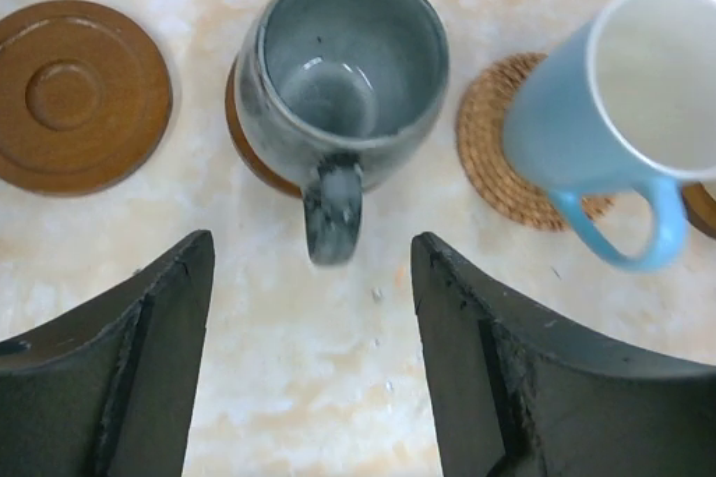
Sideways direction for the blue cup at (635, 106) to reach alignment with the gripper, in image terms: left.
The side of the image the grey-green cup at (341, 77) must move toward to reach the blue cup at (635, 106) is the right.
If the robot picked up the grey-green cup at (341, 77), it would carry it to the bare brown coaster at (708, 214) by moving it to the right in the frame.
Vertical direction in the photo, the bare brown coaster at (708, 214) to the grey-green cup at (341, 77): up.
The bare brown coaster at (708, 214) is the target; the vertical direction the blue cup at (635, 106) needs to travel in the image is down.
